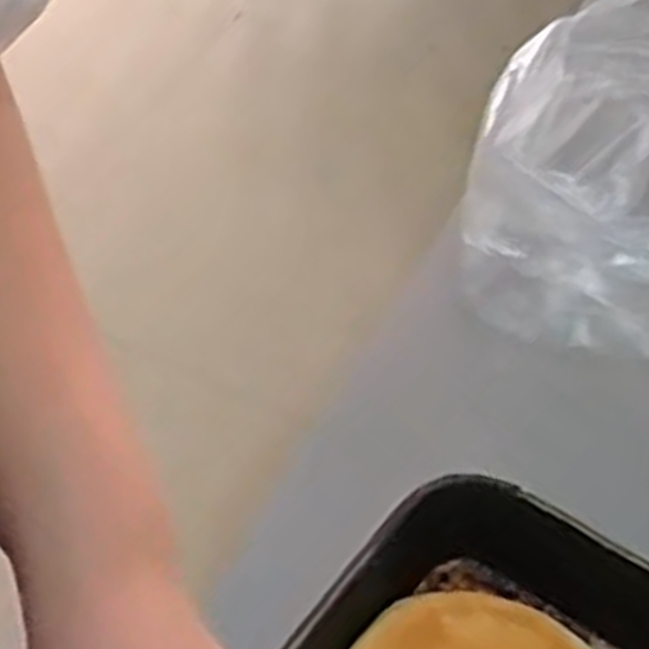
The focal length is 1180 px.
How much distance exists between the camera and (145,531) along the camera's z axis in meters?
0.343

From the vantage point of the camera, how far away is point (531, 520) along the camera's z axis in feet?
1.702

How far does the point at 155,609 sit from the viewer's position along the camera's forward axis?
0.332 m

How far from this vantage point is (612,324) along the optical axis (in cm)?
61.8

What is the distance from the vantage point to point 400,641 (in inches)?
19.62

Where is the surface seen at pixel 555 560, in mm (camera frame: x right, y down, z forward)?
(102, 104, 520)

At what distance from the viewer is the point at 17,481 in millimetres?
333

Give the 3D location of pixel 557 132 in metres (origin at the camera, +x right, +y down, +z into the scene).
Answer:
(0.159, -0.131, 0.811)

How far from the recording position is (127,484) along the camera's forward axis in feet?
1.129

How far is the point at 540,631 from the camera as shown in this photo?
1.627 feet

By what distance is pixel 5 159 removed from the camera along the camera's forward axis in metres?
0.370
